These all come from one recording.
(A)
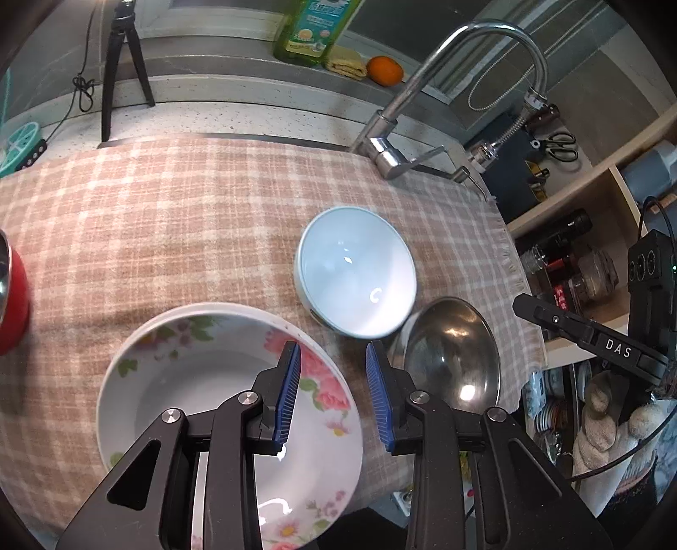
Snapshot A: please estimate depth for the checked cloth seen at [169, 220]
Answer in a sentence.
Its depth is about 20.1 cm.

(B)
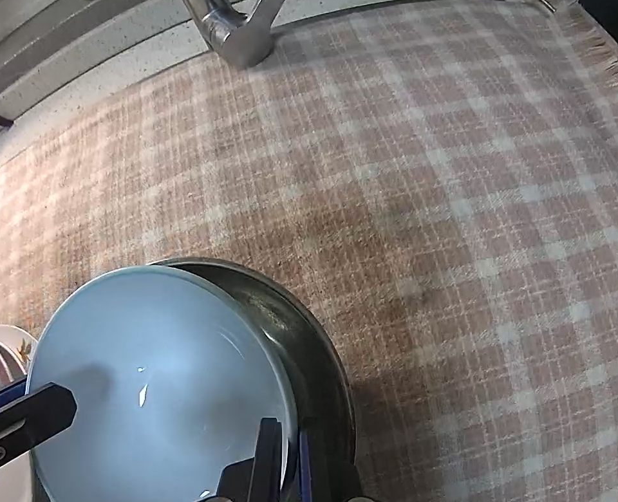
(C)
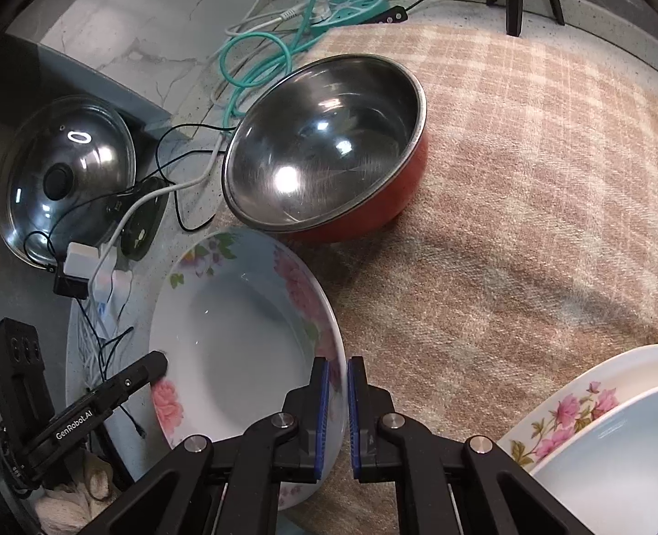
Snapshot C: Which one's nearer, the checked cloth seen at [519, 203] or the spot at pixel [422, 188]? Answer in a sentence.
I'd say the checked cloth seen at [519, 203].

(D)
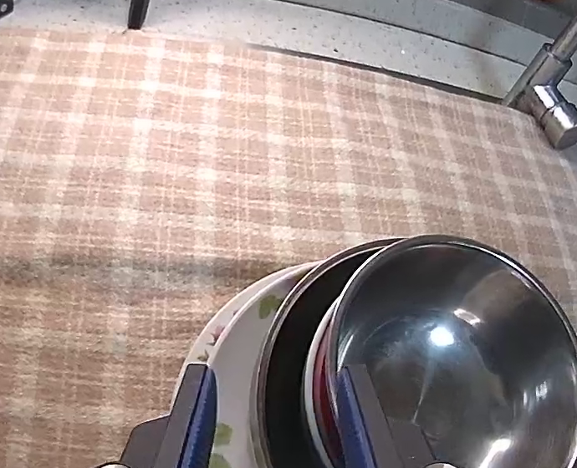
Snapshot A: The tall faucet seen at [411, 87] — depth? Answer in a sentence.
That's 25.2 cm.

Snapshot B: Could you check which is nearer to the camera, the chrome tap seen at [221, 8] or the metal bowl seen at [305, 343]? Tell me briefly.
Closer: the metal bowl

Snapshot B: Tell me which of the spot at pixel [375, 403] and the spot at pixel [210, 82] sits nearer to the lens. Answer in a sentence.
The closer one is the spot at pixel [375, 403].

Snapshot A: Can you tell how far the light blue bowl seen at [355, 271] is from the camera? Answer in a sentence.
Its depth is about 24.6 cm.

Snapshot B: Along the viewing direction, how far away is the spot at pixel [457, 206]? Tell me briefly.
Close to 22.6 cm.

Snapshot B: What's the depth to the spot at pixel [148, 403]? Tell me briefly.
Maybe 14.1 cm.

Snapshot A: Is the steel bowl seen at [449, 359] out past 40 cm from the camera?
no

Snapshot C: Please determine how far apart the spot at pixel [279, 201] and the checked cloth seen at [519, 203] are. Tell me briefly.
Estimated: 12.9 cm.

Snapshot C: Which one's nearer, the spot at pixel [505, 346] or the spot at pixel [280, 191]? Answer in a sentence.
The nearer one is the spot at pixel [505, 346].

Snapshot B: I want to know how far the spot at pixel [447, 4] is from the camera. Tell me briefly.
Approximately 30.4 cm.

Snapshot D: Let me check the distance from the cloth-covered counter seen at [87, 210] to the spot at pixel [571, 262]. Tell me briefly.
Roughly 36.6 cm in a straight line.

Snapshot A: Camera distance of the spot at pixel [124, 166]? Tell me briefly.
About 19.3 cm from the camera.

